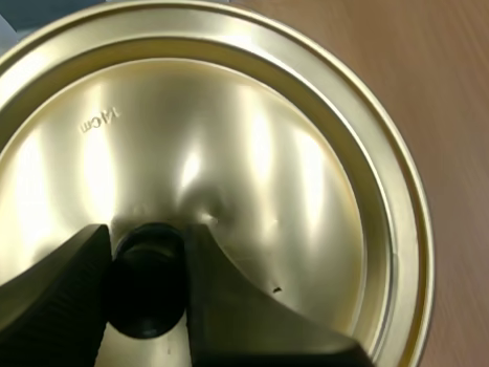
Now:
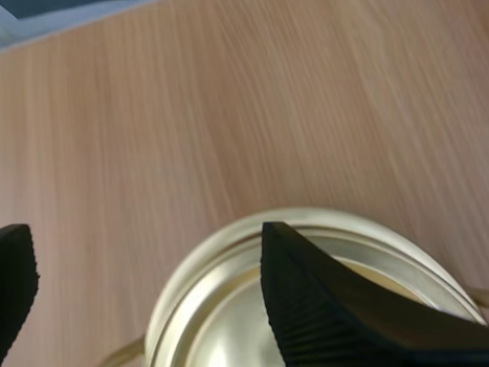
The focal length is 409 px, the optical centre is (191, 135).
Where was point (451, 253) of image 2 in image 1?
hidden
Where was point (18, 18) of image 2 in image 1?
[16, 30]
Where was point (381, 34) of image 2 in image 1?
hidden
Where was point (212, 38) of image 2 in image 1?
hidden
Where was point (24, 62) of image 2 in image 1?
hidden
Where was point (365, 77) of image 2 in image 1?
hidden
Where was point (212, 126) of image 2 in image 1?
hidden
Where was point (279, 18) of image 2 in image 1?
hidden
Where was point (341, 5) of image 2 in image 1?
hidden
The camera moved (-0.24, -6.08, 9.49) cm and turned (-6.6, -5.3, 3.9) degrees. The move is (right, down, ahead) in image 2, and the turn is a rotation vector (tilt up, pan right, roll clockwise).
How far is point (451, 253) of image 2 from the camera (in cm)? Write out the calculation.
In image 1: hidden, so can't triangulate
Estimated depth ≈ 25.5 cm
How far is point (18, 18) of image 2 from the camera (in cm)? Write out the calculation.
In image 1: (16, 30)
Lens distortion: small
Without the rotation = (16, 30) rotated by (6.6, 5.3, -3.9) degrees = (46, -6)
Shift in x = 46 − 18 = 28 px
Pixels from centre = 46 − 191 = -145 px
Depth = (focal length × move right − pixels from centre × move ahead) ÷ shift = (409 × (-0.24) − (-145) × 9.49) ÷ 28 = (-98.16 − (-1376.05)) ÷ 28 = 1277.89 ÷ 28 = 45.6 cm
